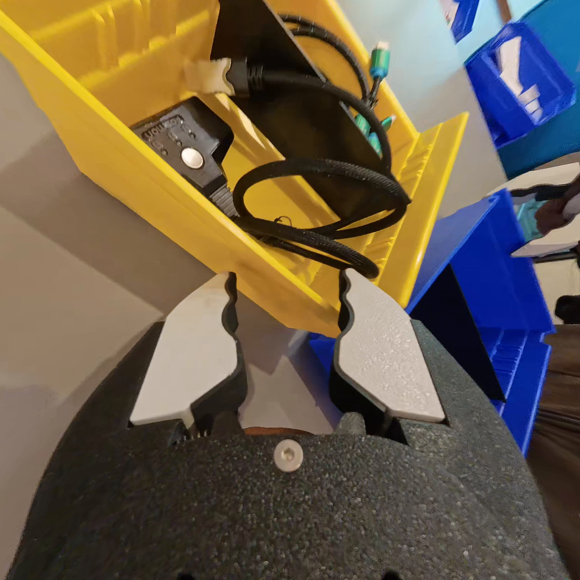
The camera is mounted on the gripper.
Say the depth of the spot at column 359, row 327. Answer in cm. approx. 8.7 centimeters
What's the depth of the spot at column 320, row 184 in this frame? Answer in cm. approx. 24.7 centimeters
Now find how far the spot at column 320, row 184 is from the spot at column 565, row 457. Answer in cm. approx. 38.0 centimeters
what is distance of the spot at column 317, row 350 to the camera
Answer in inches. approx. 8.1 inches
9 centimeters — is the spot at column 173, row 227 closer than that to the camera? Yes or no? no
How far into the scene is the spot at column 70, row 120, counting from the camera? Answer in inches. approx. 3.8 inches
